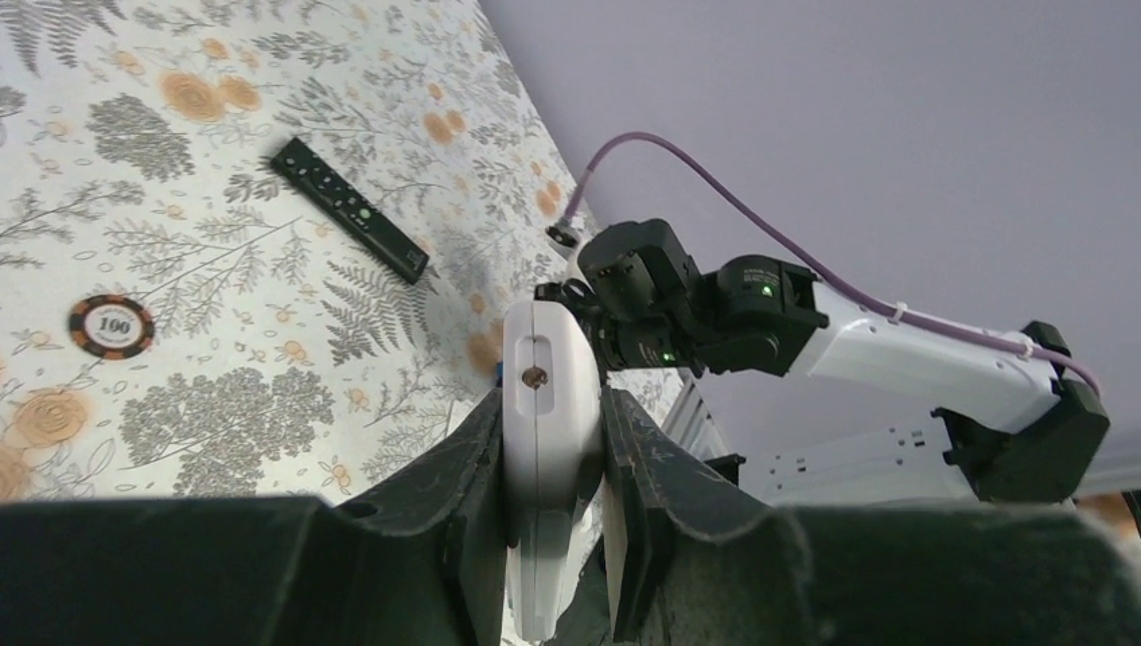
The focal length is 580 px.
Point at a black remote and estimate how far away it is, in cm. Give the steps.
Location: (299, 164)
Opposite edges: (282, 150), (422, 271)
Apparent size = sqrt((422 - 282)**2 + (271 - 150)**2) = 185 px
True size ~ 14.8 cm
Distance from the camera = focal length * true size / apparent size = 580 * 14.8 / 185 = 46.4 cm
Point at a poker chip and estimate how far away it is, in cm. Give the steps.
Location: (108, 322)
Opposite edges: (111, 295), (111, 360)
Apparent size = 360 - 295 = 65 px
True size ~ 3.9 cm
Distance from the camera = focal length * true size / apparent size = 580 * 3.9 / 65 = 34.8 cm
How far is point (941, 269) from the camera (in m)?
0.737
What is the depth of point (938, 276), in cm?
74.1
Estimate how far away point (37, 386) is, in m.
0.299
